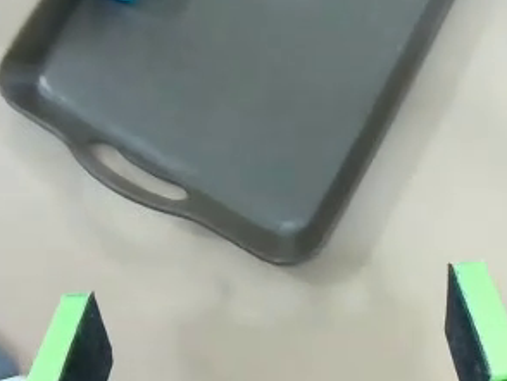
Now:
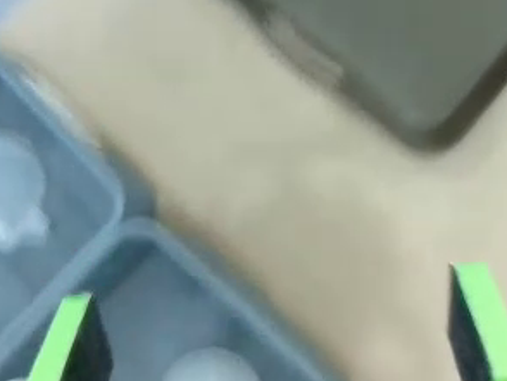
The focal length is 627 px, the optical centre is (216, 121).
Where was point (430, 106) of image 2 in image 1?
[292, 208]
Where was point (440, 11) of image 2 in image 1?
[285, 96]
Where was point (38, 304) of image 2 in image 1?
out of view
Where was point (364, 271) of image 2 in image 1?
out of view
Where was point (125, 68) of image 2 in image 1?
out of view
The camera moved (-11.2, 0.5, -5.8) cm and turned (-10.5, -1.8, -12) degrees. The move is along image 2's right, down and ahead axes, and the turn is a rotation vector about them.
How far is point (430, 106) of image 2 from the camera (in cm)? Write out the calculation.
In image 1: (292, 208)
Lens distortion: too large to triangulate
Depth: about 48.7 cm
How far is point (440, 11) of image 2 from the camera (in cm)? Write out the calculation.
In image 1: (285, 96)
Lens distortion: too large to triangulate
Depth: about 49.5 cm
